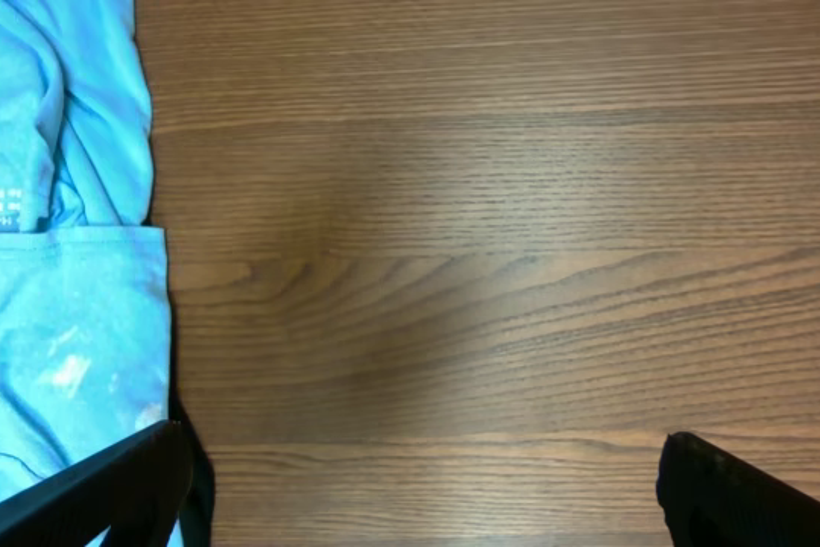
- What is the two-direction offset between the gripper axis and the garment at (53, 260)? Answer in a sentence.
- The gripper should go 22.3 cm to the left and 4.8 cm down.
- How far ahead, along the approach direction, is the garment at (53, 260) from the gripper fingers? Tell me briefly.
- Estimated 19.4 cm.
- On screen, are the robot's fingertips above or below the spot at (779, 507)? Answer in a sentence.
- In the frame, the robot's fingertips are above the spot at (779, 507).
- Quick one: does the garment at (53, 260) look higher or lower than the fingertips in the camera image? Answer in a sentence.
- The garment at (53, 260) is higher in the camera image.
